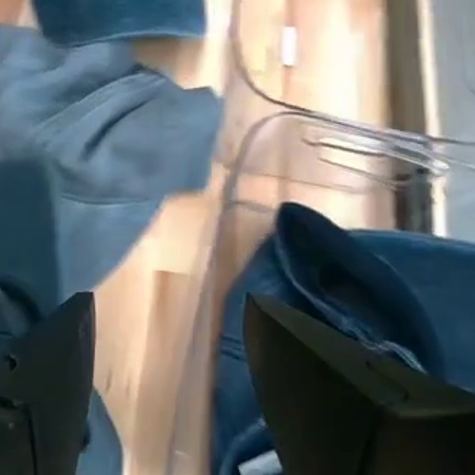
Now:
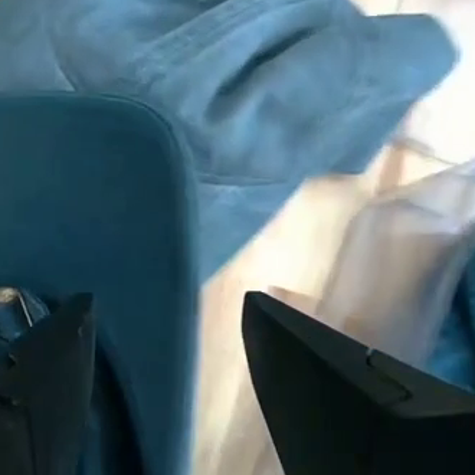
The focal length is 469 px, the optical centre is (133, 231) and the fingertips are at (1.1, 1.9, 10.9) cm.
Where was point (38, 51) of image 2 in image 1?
out of view
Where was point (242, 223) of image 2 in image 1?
[128, 229]
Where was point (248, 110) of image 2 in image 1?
[106, 155]
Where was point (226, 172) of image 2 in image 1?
[106, 195]
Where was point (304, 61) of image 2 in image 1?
[136, 121]
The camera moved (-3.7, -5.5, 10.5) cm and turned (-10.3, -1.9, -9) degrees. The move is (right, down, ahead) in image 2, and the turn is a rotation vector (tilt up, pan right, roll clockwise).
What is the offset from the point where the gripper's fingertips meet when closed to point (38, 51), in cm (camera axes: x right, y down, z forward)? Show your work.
Match in image 1: out of view, so can't triangulate
Depth by eye ≈ 17.0 cm
Right of the camera = (x − centre x) × depth ÷ focal length = (38 − 133) × 17.0 ÷ 469 = -3.4 cm
Down from the camera = (y − centre y) × depth ÷ focal length = (51 − 231) × 17.0 ÷ 469 = -6.5 cm
From the fingertips = (right, down, depth) − fingertips = (-3.4, -6.5, 17.0) − (1.1, 1.9, 10.9) = (-4.5, -8.4, 6.1) cm
Between the fingers? no
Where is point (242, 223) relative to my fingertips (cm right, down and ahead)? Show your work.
Match in image 1: (128, 229)
Lens distortion: small
Without the rotation = (128, 229) rotated by (10.3, 1.9, 9) degrees = (151, 144)
Disparity in x = 151 − 242 = -91 px
Pixels from centre = 151 − 133 = 18 px
Depth = (focal length × move right − pixels from centre × move ahead) ÷ disparity = (469 × (-3.7) − 18 × 10.5) ÷ (-91) = (-1735.3 − 189) ÷ (-91) = -1924.3 ÷ (-91) = 21.1 cm
Right of the camera = (x − centre x) × depth ÷ focal length = (242 − 133) × 21.1 ÷ 469 = 4.9 cm
Down from the camera = (y − centre y) × depth ÷ focal length = (223 − 231) × 21.1 ÷ 469 = -0.4 cm
From the fingertips = (right, down, depth) − fingertips = (4.9, -0.4, 21.1) − (1.1, 1.9, 10.9) = (3.8, -2.3, 10.2) cm
Between the fingers? no
